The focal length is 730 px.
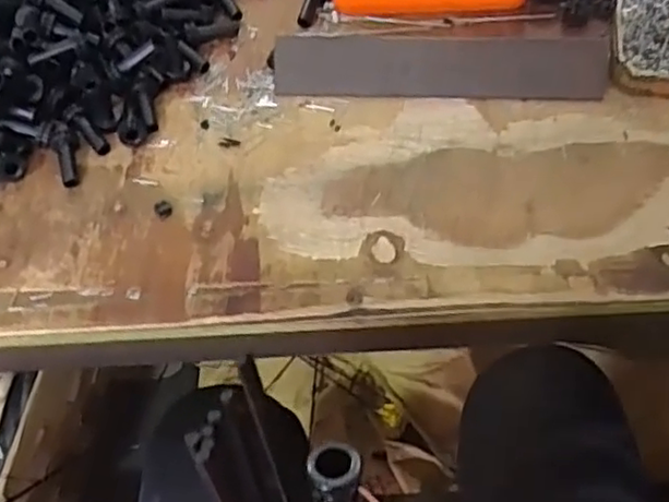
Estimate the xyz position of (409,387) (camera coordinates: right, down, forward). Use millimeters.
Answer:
(109, 198, 1055)

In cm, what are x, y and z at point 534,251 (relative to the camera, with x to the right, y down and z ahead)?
(11.6, 0.0, 42.0)

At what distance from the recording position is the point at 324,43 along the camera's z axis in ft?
1.61

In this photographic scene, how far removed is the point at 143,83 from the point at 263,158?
0.10 metres

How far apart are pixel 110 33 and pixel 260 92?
0.11 meters

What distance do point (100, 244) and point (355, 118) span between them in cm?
18.0

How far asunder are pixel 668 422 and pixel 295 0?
1036mm

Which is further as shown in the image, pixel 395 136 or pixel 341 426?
pixel 341 426

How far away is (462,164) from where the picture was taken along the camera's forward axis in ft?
1.50

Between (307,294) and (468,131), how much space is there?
15.4 cm

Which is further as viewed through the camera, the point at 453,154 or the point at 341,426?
the point at 341,426

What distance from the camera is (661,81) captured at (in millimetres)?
457

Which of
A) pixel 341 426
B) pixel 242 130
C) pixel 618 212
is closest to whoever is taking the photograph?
pixel 618 212

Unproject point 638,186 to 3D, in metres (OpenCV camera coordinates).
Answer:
(0.185, -0.040, 0.438)

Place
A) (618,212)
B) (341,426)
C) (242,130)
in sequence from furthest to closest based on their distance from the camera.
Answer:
(341,426), (242,130), (618,212)

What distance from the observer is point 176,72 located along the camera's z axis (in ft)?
1.66

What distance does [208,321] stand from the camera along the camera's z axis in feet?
1.36

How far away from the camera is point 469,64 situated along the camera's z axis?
0.48 meters

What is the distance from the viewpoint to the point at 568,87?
0.48 m

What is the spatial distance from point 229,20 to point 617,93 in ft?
0.91

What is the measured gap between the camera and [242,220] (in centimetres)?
44.7

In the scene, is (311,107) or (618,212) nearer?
(618,212)

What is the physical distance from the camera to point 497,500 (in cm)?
45.7
